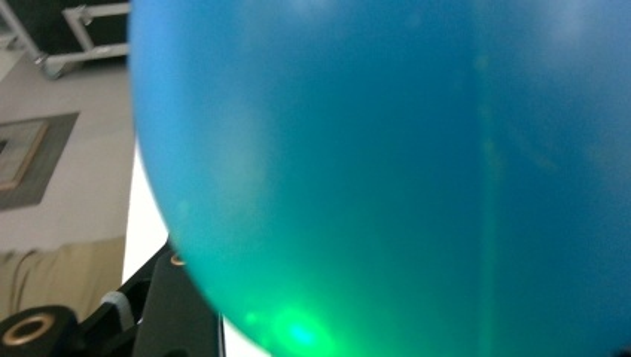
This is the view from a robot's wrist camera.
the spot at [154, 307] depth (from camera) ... 6.6 centimetres.
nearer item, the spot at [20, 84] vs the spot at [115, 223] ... The spot at [115, 223].
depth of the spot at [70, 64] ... 169.5 centimetres.
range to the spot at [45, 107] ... 151.4 centimetres.
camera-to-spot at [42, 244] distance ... 100.5 centimetres.
